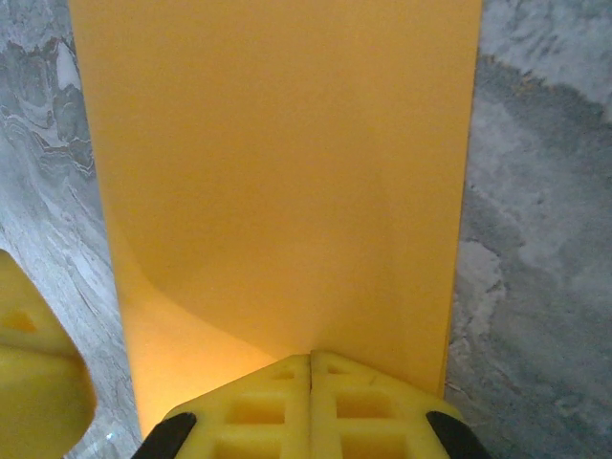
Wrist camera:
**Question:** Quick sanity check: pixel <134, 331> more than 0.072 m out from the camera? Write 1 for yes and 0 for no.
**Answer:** 1

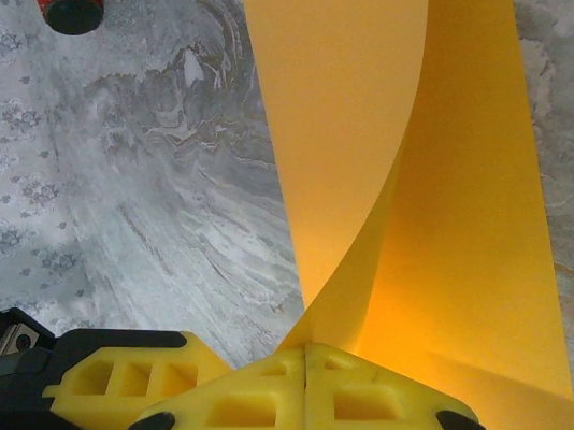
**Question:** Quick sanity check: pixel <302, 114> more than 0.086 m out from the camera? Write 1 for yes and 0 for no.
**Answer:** 1

